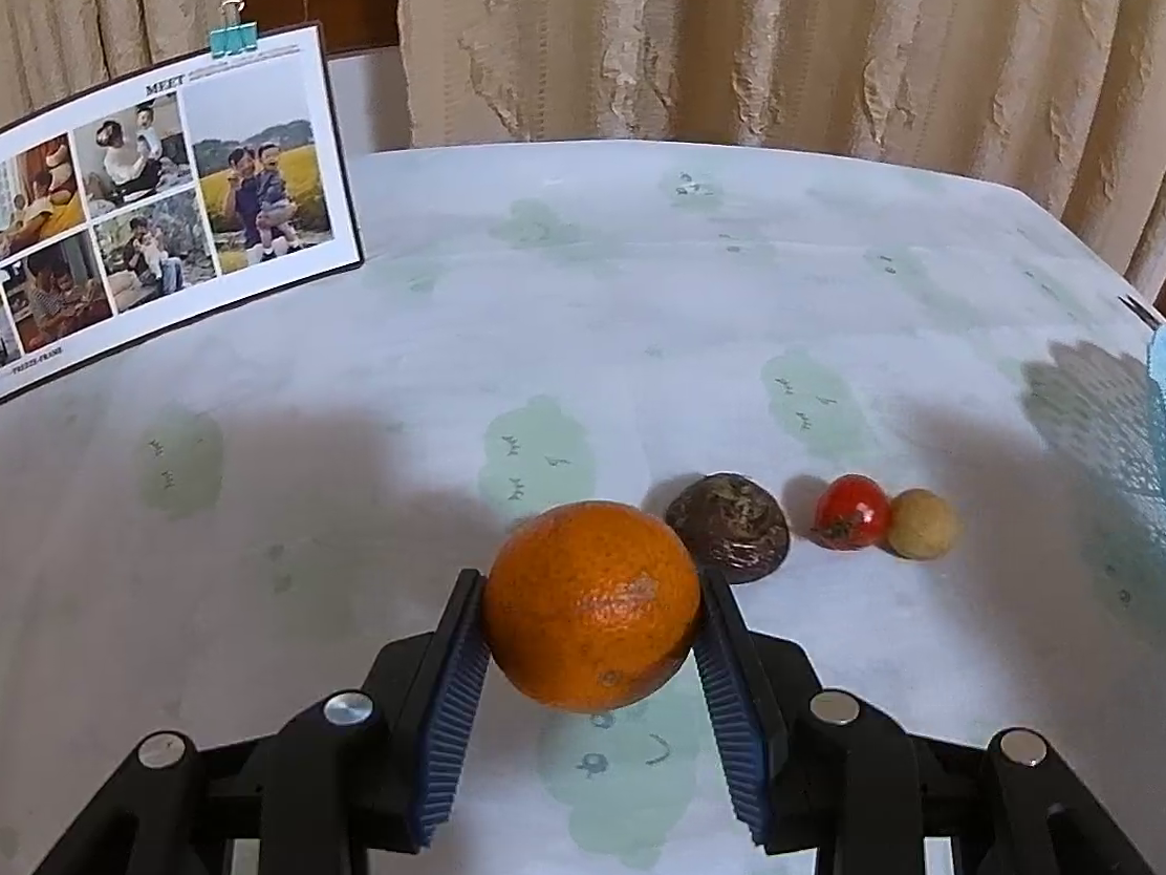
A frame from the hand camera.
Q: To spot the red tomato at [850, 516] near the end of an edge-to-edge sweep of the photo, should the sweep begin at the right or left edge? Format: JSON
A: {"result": "left"}
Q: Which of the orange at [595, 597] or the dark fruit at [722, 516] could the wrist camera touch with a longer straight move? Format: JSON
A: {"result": "the dark fruit"}
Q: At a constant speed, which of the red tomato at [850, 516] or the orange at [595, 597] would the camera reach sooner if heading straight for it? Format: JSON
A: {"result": "the orange"}
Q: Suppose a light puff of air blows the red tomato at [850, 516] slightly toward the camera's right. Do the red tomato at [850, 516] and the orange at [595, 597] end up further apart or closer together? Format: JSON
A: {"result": "further apart"}
